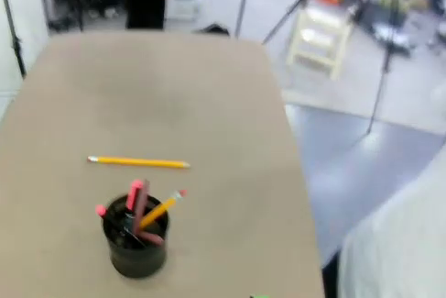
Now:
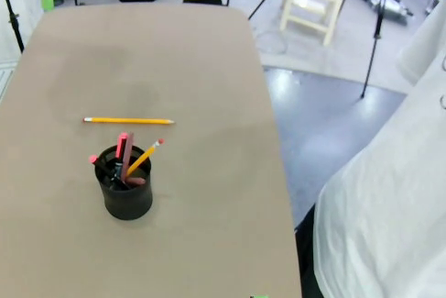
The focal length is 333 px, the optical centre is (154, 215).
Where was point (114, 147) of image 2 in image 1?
[125, 196]
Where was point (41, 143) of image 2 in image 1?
[39, 184]
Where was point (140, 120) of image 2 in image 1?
[152, 162]
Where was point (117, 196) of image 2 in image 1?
[128, 255]
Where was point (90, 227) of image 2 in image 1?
[93, 287]
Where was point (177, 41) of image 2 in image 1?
[191, 74]
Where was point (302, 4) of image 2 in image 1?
[309, 37]
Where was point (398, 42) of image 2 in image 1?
[403, 75]
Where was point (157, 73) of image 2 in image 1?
[170, 109]
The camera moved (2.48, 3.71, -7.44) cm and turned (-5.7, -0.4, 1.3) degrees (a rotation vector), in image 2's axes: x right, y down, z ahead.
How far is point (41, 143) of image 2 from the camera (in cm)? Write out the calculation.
In image 1: (39, 184)
Lens distortion: too large to triangulate
Estimated depth ≈ 62.0 cm
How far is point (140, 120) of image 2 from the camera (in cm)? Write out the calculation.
In image 1: (152, 162)
Lens distortion: small
Corrected for the turn = (152, 162) rotated by (5.7, 0.4, -1.3) degrees = (153, 127)
Parallax in x = 153 - 140 = 13 px
Pixels from centre = 153 - 154 = -1 px
Depth = (focal length × move right - pixels from centre × move ahead) / parallax = (333 × 2.48 - (-1) × (-7.44)) / 13 = (825.84 - 7.44) / 13 = 818.4 / 13 = 63.0 cm
